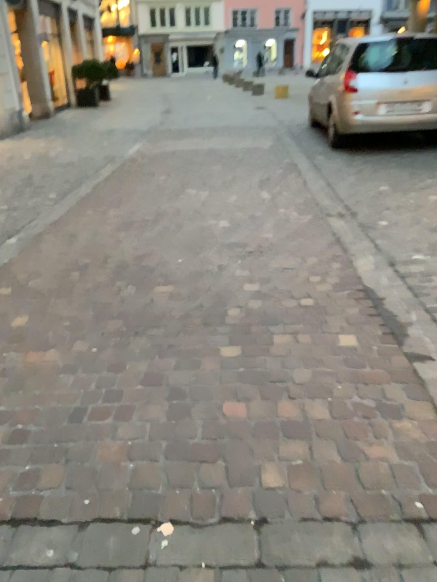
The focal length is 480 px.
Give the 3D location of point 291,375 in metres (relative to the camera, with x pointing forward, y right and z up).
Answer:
(2.19, 0.33, -0.41)

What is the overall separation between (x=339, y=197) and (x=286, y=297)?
2.27 m

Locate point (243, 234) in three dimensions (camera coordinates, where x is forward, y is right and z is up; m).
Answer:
(4.04, 0.22, 0.42)

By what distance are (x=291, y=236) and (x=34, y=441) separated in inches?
105

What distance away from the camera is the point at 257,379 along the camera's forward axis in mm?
2166

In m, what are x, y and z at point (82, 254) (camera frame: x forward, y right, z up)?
(3.82, -1.07, 0.24)

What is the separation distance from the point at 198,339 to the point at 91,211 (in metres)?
2.77

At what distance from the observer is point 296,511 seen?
4.98 ft

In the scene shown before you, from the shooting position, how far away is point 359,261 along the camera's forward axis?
11.3 feet

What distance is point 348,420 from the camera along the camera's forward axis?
1888 mm

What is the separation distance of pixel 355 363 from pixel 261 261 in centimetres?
137

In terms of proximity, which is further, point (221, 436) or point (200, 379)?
point (200, 379)

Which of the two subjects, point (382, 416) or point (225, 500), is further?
point (382, 416)

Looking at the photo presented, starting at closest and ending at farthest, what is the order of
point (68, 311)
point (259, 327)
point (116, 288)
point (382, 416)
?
point (382, 416), point (259, 327), point (68, 311), point (116, 288)

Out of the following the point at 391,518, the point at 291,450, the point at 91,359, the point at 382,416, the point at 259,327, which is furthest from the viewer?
the point at 259,327

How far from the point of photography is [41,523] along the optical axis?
59.8 inches

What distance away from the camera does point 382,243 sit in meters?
3.75

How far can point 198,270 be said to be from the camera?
3.37 meters

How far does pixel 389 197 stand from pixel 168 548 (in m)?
4.17

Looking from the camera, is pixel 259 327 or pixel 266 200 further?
pixel 266 200

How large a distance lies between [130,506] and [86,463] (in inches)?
10.5

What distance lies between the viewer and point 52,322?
2.77 metres

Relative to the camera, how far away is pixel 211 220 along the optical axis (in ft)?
14.2
